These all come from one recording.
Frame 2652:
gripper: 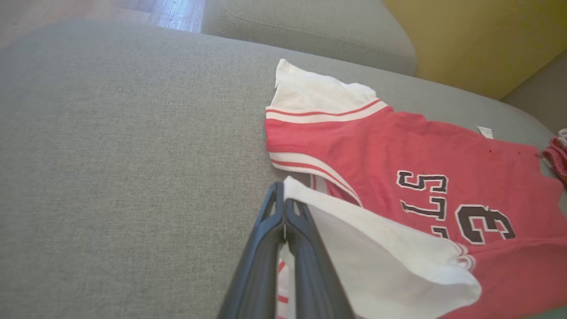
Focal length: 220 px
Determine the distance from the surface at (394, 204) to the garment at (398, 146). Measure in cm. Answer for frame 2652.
8.0
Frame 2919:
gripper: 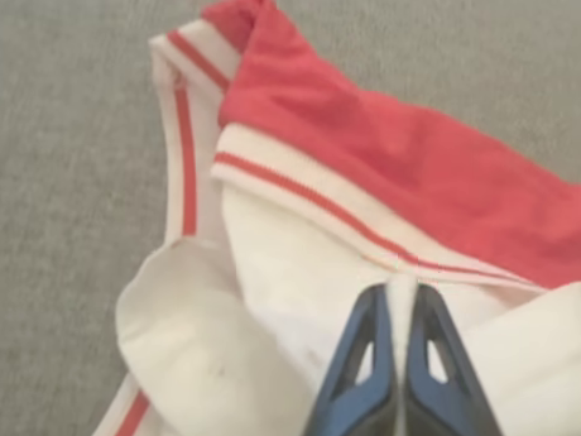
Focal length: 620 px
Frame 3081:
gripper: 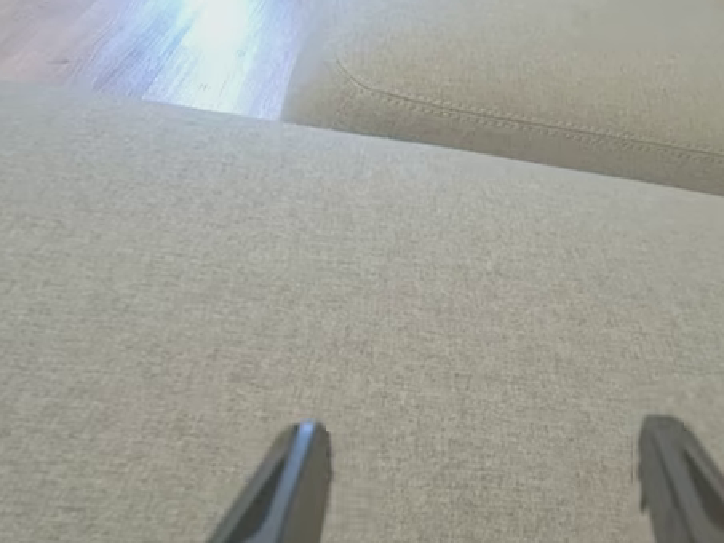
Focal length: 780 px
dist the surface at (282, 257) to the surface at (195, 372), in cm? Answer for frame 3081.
6.9
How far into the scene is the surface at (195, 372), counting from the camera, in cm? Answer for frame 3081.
23.0
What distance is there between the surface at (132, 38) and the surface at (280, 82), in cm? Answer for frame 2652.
19.9
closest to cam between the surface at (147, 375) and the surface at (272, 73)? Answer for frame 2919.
surface at (147, 375)
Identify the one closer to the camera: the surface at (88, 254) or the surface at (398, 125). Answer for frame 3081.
surface at (88, 254)
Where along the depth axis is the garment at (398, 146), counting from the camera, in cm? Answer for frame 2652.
24.8
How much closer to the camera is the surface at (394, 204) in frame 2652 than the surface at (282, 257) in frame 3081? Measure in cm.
8.3
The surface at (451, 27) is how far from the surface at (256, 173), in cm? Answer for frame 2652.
67.9
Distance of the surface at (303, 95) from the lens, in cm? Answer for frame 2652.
24.5
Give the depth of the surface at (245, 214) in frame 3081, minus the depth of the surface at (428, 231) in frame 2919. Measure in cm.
14.0
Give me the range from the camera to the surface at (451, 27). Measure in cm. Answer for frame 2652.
53.4
